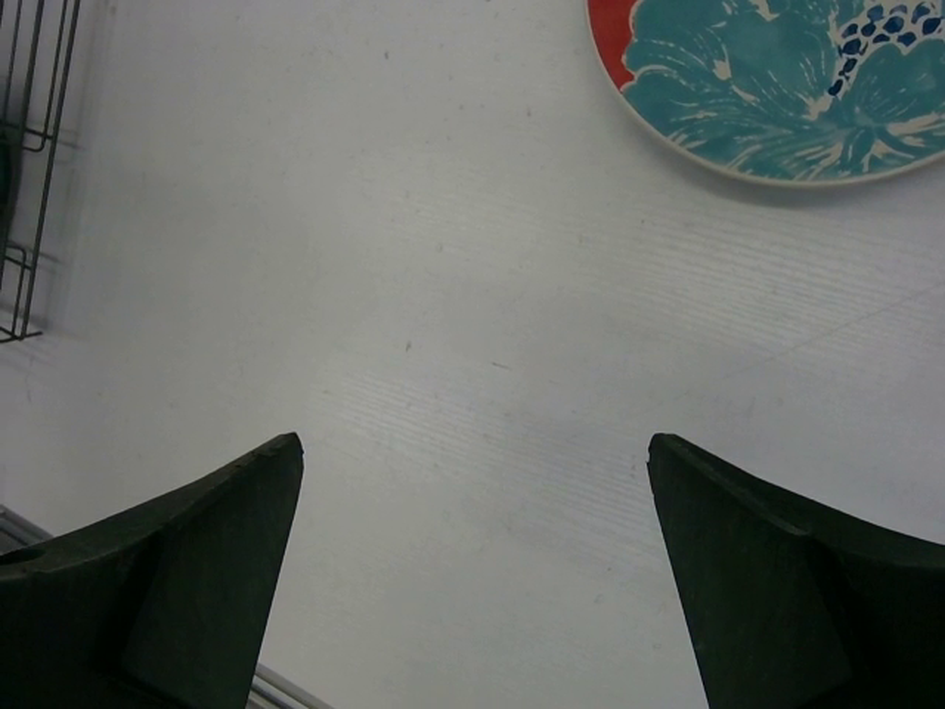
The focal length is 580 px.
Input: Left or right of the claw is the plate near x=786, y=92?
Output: Right.
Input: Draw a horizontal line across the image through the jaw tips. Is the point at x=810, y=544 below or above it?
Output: Below.
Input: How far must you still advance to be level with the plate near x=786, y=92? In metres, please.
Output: Around 0.181 metres.
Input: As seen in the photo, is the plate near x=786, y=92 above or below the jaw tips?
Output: Above.
